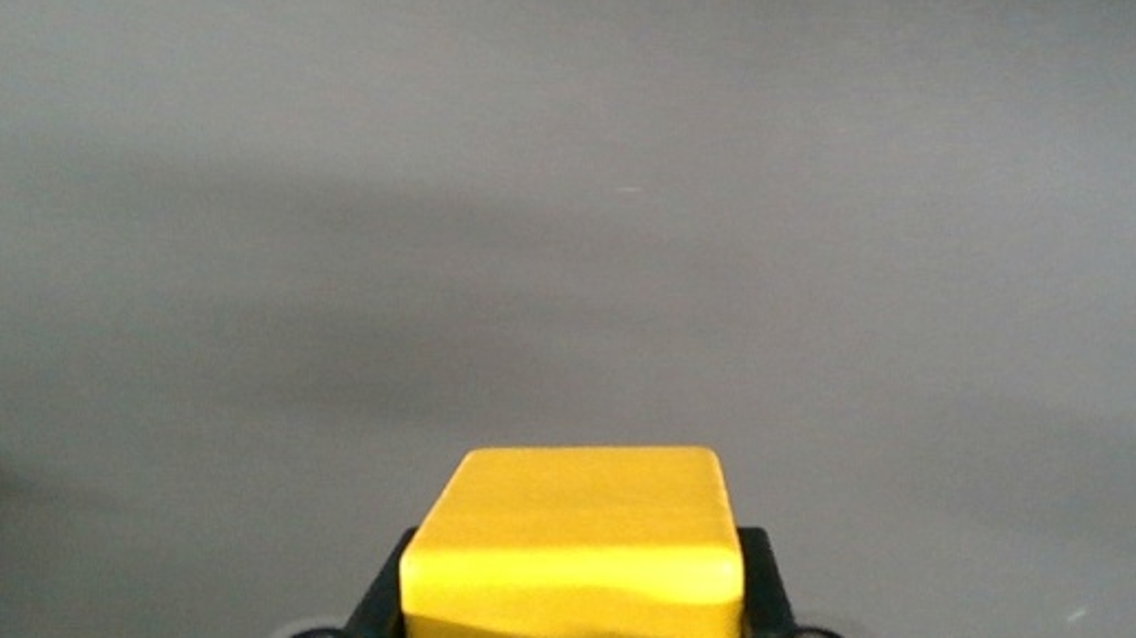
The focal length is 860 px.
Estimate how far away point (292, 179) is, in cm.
39.5
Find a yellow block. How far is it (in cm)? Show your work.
Position in the image: (576, 577)
Endpoints: (406, 628), (740, 628)
Span in pixels = 740 - 406 = 334 px
True span ~ 4.8 cm
Distance = focal length * true span / span in pixels = 860 * 4.8 / 334 = 12.4 cm
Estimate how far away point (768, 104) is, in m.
0.372
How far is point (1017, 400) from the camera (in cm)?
39.9
